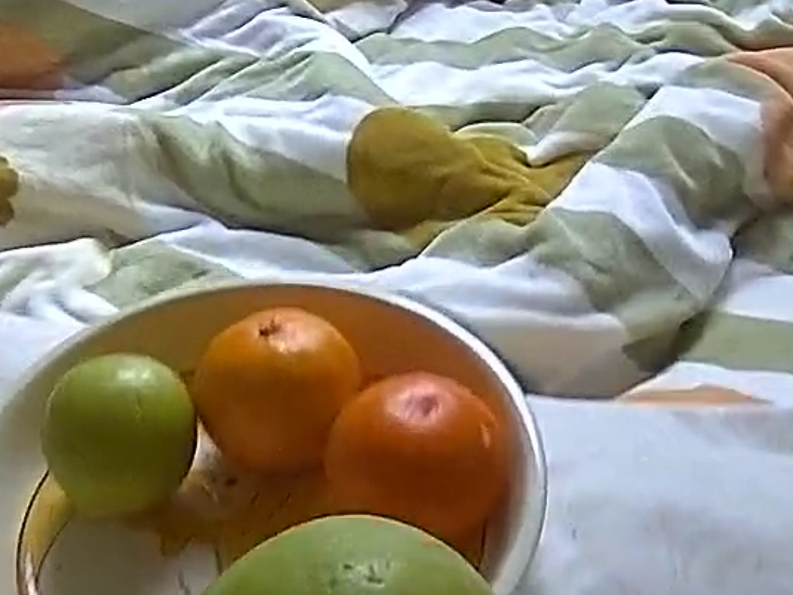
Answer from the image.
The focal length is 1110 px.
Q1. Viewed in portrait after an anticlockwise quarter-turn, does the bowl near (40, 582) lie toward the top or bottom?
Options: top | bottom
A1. bottom

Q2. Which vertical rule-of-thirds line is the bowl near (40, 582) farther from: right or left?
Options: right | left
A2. right

